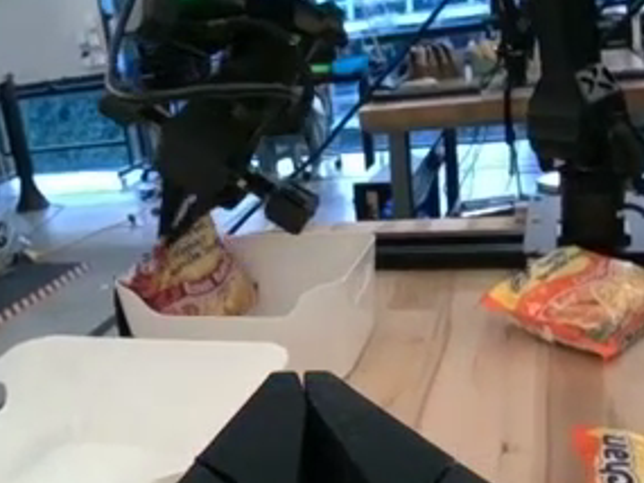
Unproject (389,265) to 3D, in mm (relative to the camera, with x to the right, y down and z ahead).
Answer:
(71, 27, 813)

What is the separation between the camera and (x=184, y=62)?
1.724ft

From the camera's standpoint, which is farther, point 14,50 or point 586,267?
point 14,50

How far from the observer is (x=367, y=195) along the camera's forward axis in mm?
2993

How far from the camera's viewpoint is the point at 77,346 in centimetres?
47.8

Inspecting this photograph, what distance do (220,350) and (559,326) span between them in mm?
265

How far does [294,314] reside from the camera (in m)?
0.54

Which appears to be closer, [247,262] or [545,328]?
[545,328]

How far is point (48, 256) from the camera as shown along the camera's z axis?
415.6 centimetres

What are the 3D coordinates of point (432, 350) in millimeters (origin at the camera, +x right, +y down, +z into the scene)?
(88, 90, 608)

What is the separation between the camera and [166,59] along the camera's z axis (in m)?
0.52

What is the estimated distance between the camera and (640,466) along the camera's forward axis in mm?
381

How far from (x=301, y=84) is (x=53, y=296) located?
335.3 centimetres

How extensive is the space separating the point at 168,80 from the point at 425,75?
193.6 centimetres

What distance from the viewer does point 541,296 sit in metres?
0.60

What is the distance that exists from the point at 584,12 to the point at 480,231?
250 millimetres

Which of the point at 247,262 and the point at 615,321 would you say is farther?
the point at 247,262

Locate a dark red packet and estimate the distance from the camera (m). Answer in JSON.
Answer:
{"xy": [193, 276], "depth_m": 0.604}
